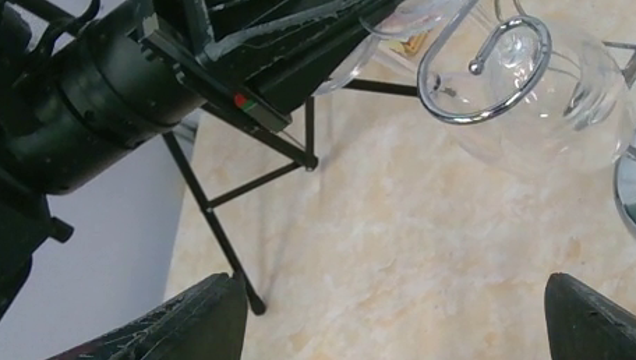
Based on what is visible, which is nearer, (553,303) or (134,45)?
(553,303)

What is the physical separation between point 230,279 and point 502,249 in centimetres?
47.1

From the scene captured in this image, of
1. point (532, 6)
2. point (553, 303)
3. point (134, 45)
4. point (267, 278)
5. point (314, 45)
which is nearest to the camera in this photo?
point (553, 303)

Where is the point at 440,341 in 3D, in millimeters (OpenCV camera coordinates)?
(120, 158, 577)

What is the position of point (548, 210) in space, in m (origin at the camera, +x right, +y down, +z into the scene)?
(0.218, 0.028, 0.545)

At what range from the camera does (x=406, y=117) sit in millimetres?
741

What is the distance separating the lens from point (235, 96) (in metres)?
0.27

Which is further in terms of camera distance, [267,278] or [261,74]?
[267,278]

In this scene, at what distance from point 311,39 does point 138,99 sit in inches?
3.42

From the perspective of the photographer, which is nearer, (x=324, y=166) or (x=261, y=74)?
(x=261, y=74)

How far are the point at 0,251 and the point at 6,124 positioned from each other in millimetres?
59

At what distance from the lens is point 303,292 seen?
75.3cm

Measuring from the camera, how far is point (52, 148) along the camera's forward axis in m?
0.30

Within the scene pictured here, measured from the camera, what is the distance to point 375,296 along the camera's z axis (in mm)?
662

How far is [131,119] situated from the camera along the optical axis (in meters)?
0.29

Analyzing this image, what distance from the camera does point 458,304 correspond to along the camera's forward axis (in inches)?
22.73

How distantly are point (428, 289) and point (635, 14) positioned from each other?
0.34 meters

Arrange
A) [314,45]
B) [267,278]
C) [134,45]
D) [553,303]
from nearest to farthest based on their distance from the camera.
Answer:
[553,303]
[314,45]
[134,45]
[267,278]

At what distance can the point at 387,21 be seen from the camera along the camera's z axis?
24.9 centimetres

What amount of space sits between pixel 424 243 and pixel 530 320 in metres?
0.16

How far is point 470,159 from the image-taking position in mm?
638

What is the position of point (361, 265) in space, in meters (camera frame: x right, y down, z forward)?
(0.052, 0.099, 0.696)

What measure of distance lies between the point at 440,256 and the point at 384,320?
9.3cm
